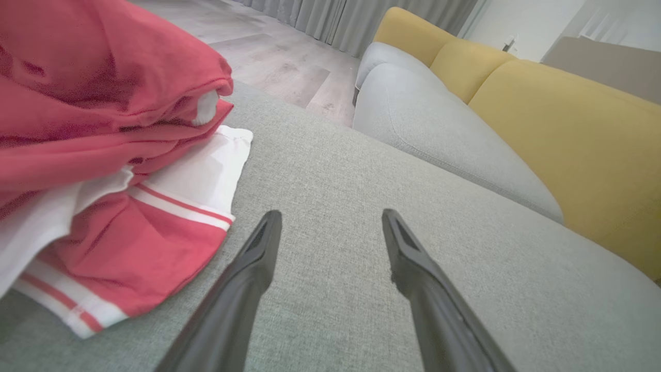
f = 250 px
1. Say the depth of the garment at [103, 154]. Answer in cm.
10.7 centimetres
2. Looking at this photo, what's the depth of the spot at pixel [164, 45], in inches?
4.7 inches
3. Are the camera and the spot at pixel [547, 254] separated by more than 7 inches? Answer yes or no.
yes
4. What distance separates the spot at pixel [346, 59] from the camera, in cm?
287.3 centimetres
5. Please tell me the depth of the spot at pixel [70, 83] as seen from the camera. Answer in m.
0.102 metres
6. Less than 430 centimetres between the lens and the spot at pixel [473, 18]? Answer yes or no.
yes
